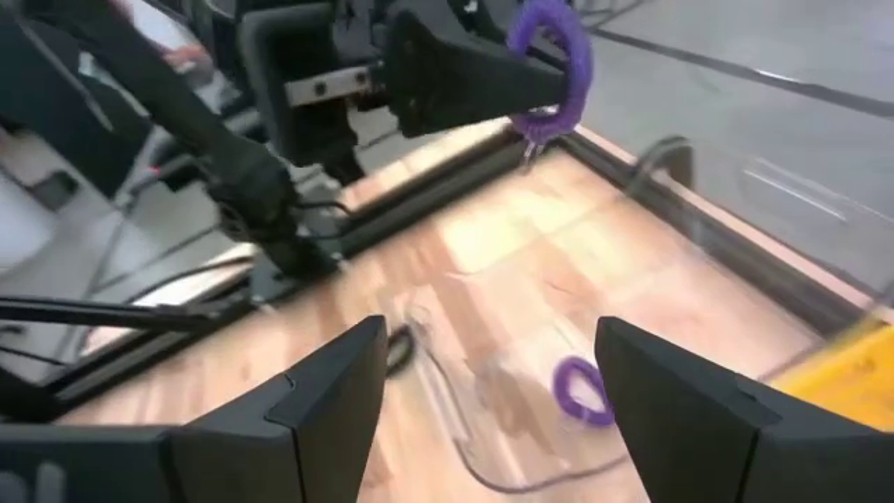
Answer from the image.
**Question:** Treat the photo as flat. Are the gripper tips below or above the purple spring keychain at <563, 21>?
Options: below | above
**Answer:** below

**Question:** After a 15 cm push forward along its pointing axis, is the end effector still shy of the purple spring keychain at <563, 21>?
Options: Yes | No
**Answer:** No

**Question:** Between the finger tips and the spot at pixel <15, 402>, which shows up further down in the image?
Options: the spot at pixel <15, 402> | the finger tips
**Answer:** the spot at pixel <15, 402>

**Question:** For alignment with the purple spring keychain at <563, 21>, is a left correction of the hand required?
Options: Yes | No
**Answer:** No

